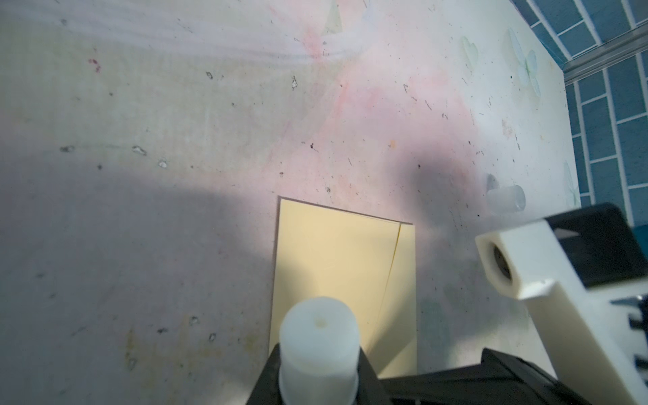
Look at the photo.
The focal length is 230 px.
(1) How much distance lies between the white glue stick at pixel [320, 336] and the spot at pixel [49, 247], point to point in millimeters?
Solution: 98 millimetres.
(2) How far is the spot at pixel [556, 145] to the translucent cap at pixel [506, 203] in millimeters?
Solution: 299 millimetres.
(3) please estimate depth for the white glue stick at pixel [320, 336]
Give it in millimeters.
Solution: 60 millimetres.
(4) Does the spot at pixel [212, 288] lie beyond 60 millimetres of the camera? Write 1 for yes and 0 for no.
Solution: 1
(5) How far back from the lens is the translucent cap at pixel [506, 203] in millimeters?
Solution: 230 millimetres.
